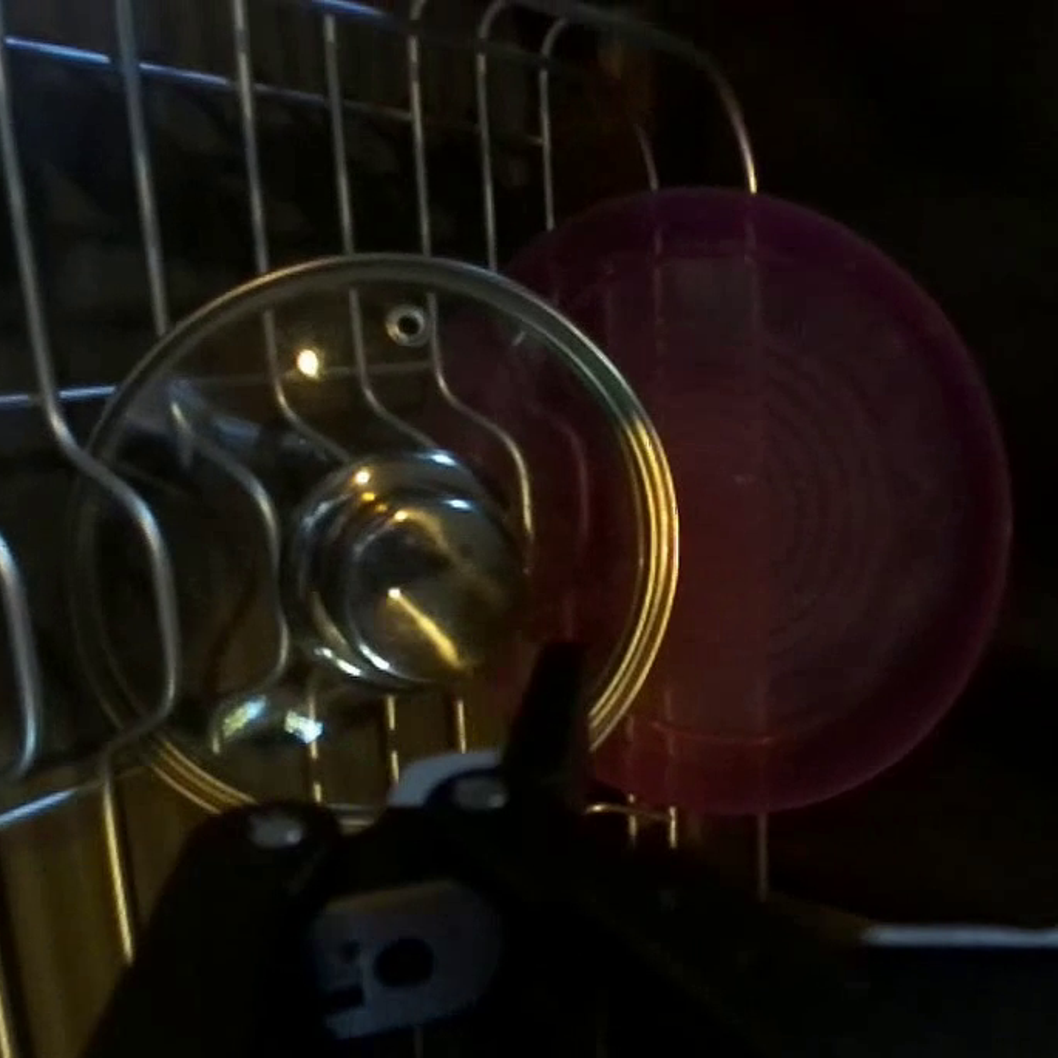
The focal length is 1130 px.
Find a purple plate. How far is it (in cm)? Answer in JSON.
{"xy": [862, 508], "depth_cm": 32.6}
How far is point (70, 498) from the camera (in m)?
0.269
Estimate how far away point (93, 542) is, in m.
0.268
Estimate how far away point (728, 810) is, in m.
0.336
